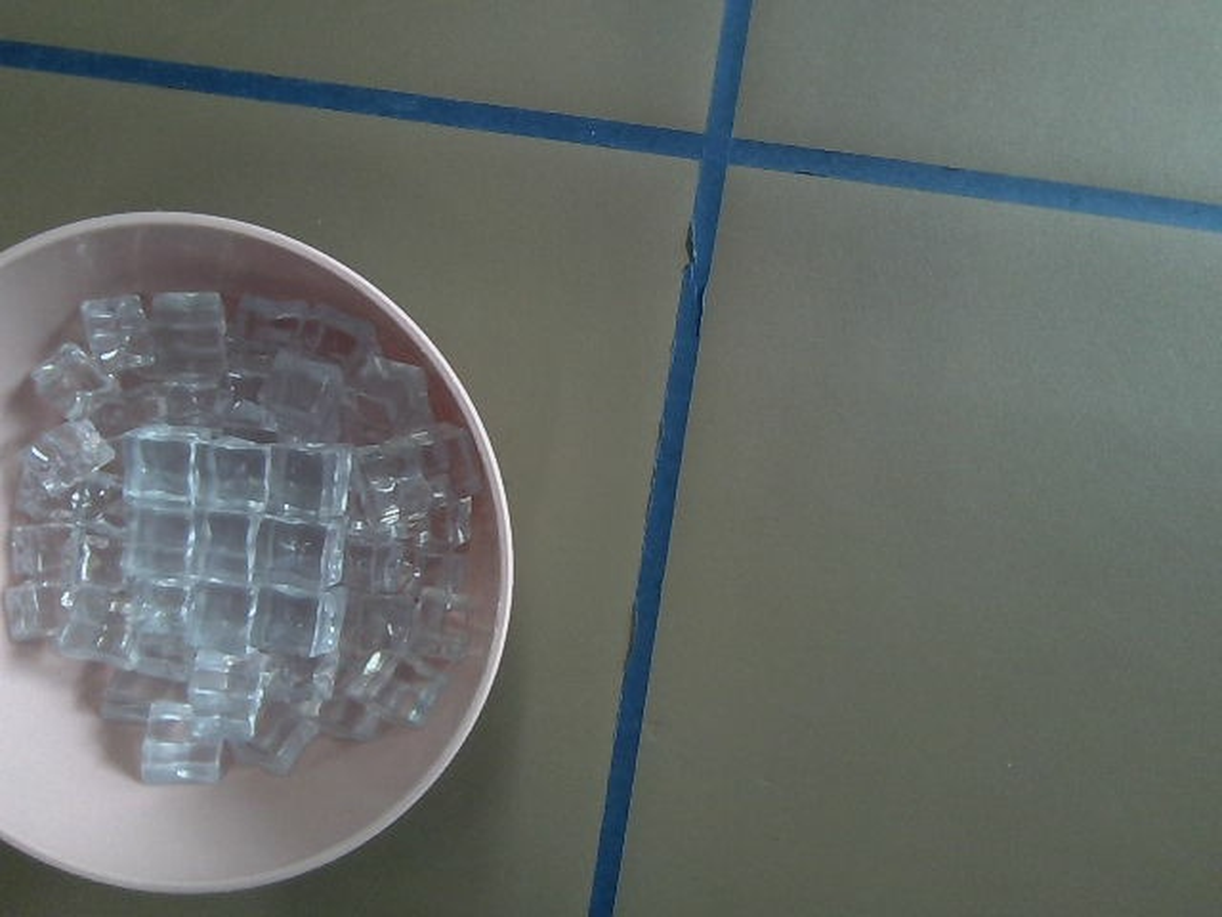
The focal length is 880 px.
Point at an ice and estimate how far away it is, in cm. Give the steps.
Location: (69, 377)
Edge pixels: (50, 403), (94, 360)
Size in pixels = sqrt((94 - 50)^2 + (403 - 360)^2) = 62 px
Physical size: about 2.2 cm
Distance from the camera = focal length * physical size / size in pixels = 880 * 2.2 / 62 = 31.2 cm
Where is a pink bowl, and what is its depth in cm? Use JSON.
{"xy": [79, 810], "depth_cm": 28.6}
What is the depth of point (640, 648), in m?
0.353
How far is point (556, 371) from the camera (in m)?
0.346
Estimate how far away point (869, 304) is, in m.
0.341
